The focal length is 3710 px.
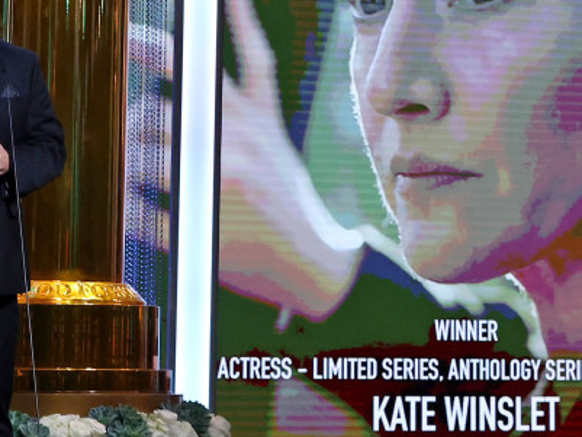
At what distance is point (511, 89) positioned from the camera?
39.6 ft

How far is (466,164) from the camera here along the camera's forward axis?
473 inches

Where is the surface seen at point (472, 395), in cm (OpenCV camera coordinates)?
(58, 57, 1187)

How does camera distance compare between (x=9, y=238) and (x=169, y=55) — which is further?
(x=169, y=55)

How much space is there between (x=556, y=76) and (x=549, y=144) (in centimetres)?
23

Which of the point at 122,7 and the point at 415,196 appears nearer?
the point at 122,7

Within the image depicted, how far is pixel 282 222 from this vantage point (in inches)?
460

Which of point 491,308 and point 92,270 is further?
point 491,308

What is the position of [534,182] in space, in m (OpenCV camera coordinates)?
(0.79, -0.12, 12.07)

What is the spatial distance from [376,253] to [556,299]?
2.14 ft

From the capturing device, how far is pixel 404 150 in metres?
11.9

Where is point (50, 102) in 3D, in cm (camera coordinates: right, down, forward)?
(-49, -24, 756)

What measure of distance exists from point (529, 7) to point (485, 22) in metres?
0.16

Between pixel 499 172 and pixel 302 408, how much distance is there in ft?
3.49

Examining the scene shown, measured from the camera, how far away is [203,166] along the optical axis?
37.7 ft

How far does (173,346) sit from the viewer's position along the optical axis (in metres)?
11.4

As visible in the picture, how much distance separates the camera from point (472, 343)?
11.9m

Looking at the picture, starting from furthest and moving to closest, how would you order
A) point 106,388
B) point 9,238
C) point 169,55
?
point 169,55
point 106,388
point 9,238

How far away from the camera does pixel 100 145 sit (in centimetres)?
901

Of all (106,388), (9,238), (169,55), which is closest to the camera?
(9,238)

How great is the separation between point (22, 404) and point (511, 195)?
154 inches

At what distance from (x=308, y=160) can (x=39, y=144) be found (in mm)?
4312

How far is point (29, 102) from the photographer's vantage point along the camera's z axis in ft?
24.6
